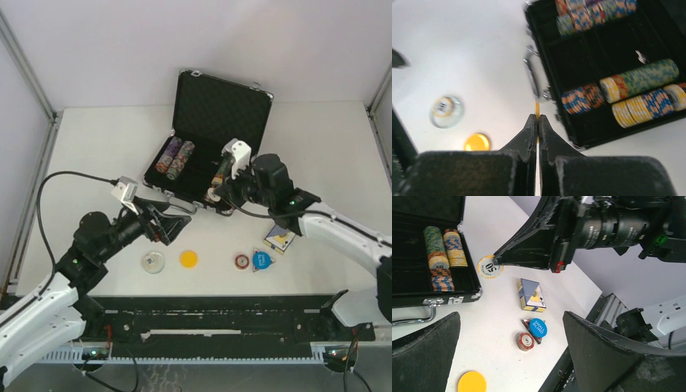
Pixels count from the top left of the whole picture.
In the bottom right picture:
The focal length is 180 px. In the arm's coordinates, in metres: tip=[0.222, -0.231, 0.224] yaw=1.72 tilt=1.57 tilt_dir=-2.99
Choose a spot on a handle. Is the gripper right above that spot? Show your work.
Handle: pixel (401, 320)
Going straight down, the gripper lands at: (455, 376)
Gap right in the picture ≈ -0.111 m
Gap up in the picture ≈ 0.074 m
Picture right, in the arm's axes = (cos(yaw), sin(yaw)) = (cos(1.72), sin(1.72)) = (-0.149, 0.989)
Picture up, in the arm's axes = (-sin(yaw), cos(yaw)) = (-0.989, -0.149)
Move = gap right × picture right + gap up × picture up = -0.111 × (-0.149, 0.989) + 0.074 × (-0.989, -0.149) = (-0.057, -0.121) m
Goal = tip + move = (0.222, -0.231) + (-0.057, -0.121) = (0.165, -0.352) m
Distance to move = √((-0.057)² + (-0.121)²) = 0.134 m
Lined up (within 0.02 m)? 0.134 ≥ 0.02, so no
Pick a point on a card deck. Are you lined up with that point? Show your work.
Card deck: pixel (531, 295)
Going straight down, the gripper lands at: (455, 376)
Gap right in the picture ≈ 0.153 m
Gap up in the picture ≈ 0.219 m
Picture right, in the arm's axes = (cos(yaw), sin(yaw)) = (cos(1.72), sin(1.72)) = (-0.149, 0.989)
Picture up, in the arm's axes = (-sin(yaw), cos(yaw)) = (-0.989, -0.149)
Move = gap right × picture right + gap up × picture up = 0.153 × (-0.149, 0.989) + 0.219 × (-0.989, -0.149) = (-0.239, 0.119) m
Goal = tip + move = (0.222, -0.231) + (-0.239, 0.119) = (-0.017, -0.112) m
Distance to move = √((-0.239)² + 0.119²) = 0.267 m
Lined up (within 0.02 m)? 0.267 ≥ 0.02, so no
